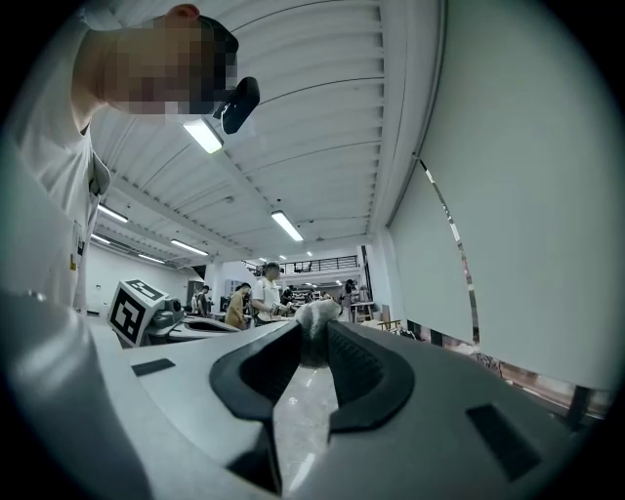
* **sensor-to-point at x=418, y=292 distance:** 174 centimetres
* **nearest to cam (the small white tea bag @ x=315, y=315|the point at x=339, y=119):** The small white tea bag @ x=315, y=315
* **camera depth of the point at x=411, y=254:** 191 centimetres
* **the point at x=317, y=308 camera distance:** 11 centimetres
